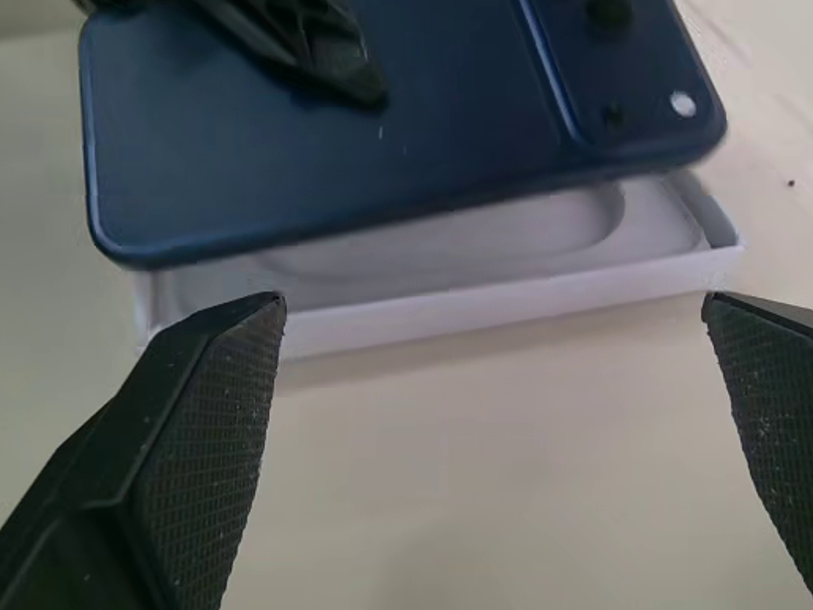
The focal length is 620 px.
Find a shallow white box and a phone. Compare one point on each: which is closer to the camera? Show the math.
Shallow white box: at (664, 238), depth: about 23.6 cm
Phone: at (545, 73), depth: about 17.0 cm
Comparison: 17.0 < 23.6
Answer: phone
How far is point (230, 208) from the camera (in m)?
0.145
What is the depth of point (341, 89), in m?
0.152
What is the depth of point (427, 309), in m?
0.194
